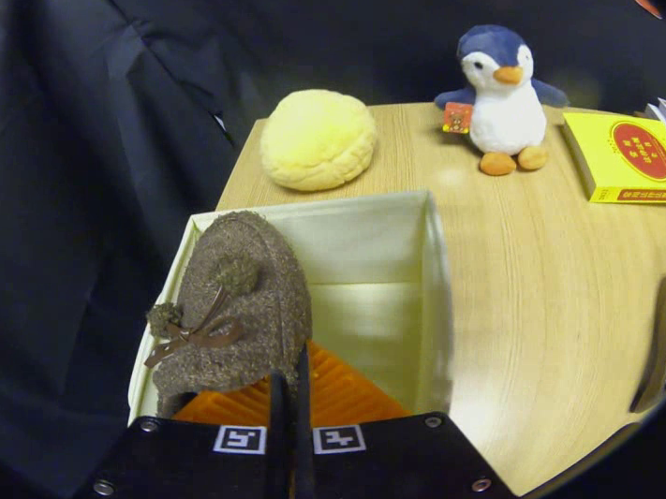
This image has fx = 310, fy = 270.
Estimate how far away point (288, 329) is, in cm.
12.6
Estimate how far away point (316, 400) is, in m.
0.088
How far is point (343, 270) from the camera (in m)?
0.280
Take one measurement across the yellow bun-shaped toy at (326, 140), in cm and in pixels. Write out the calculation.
Actual size: about 15.1 cm
Edge pixels: (260, 140), (375, 140)
Apparent size = 375 - 260 = 115 px
